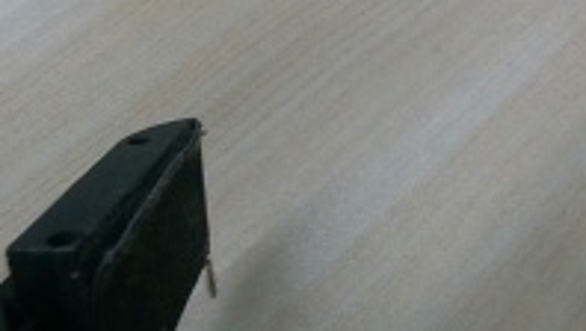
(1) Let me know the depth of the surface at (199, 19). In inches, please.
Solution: 5.8
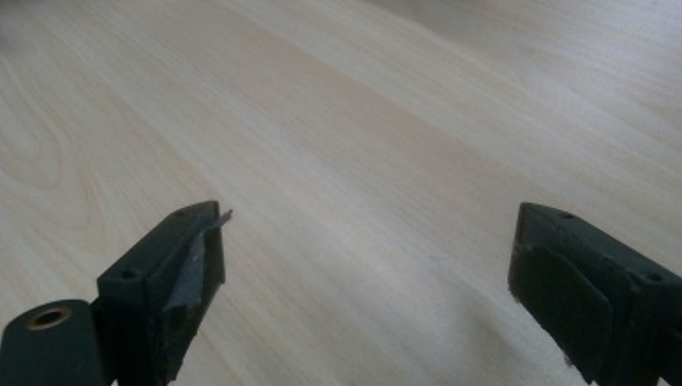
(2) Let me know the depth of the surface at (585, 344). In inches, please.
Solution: 2.8
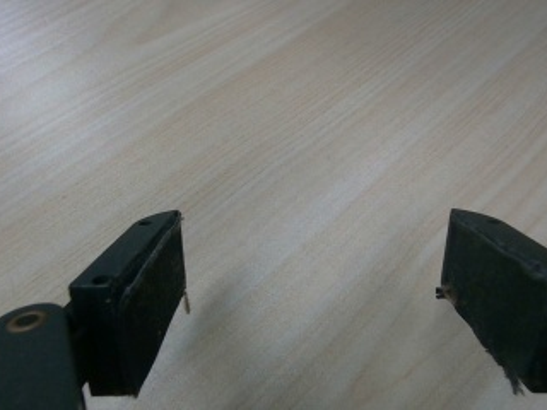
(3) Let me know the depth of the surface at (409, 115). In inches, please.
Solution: 6.0
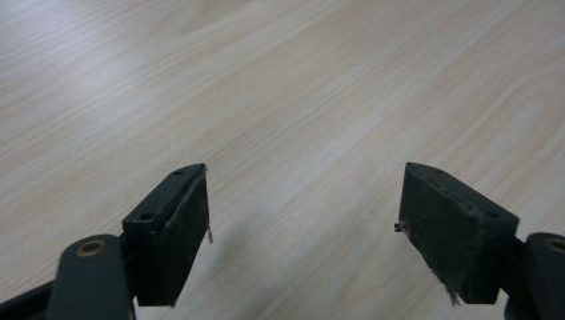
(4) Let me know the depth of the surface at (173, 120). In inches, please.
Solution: 5.9
